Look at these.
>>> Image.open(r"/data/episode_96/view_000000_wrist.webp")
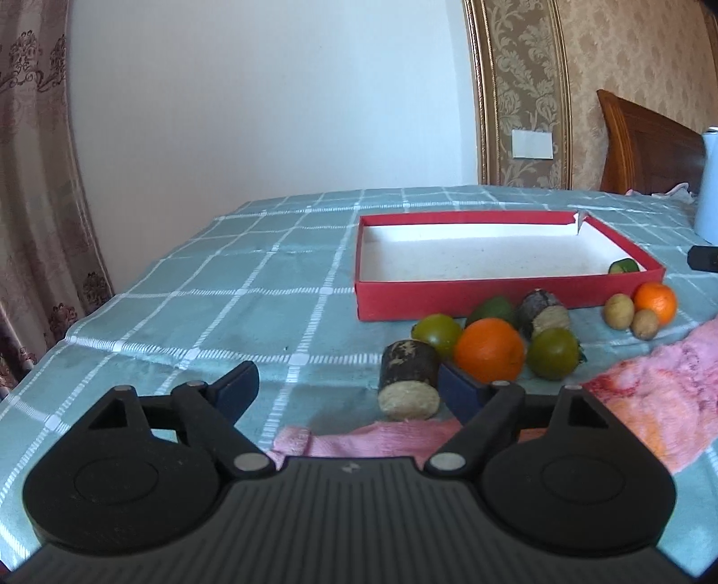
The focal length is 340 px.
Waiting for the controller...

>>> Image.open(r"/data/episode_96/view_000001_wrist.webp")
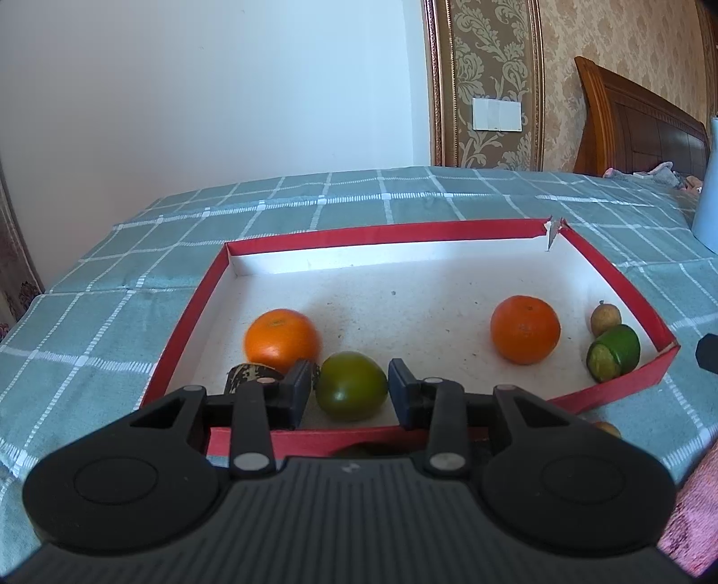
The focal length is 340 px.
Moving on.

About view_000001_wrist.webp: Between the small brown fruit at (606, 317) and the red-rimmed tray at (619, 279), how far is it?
0.050 metres
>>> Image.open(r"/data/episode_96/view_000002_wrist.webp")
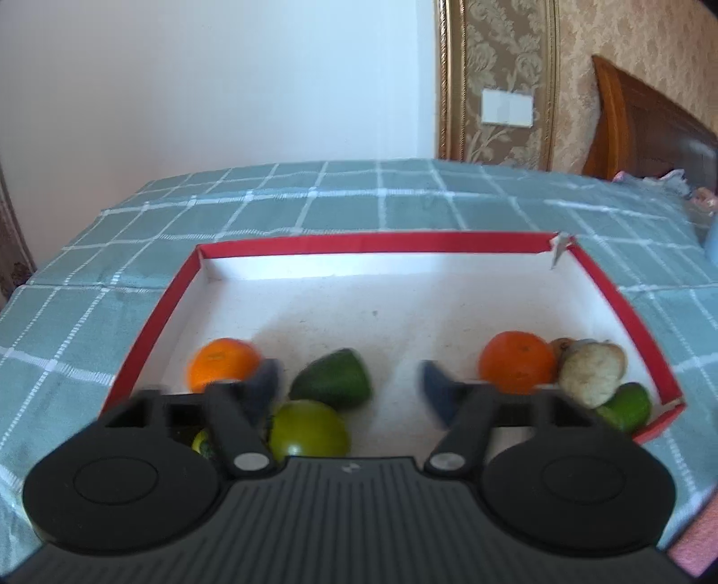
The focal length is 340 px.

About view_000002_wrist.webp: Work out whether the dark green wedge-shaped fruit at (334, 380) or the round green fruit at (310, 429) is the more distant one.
the dark green wedge-shaped fruit
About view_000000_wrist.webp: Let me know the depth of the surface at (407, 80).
0.835 metres
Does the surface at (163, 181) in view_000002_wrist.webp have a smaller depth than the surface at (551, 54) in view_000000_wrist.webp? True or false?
true
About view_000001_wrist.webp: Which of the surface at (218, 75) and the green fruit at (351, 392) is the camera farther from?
the surface at (218, 75)
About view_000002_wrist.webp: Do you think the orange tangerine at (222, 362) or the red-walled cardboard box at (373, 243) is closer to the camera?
the orange tangerine
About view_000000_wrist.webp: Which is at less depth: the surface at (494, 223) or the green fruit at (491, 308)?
the green fruit at (491, 308)
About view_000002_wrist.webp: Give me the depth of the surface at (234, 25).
0.552 metres
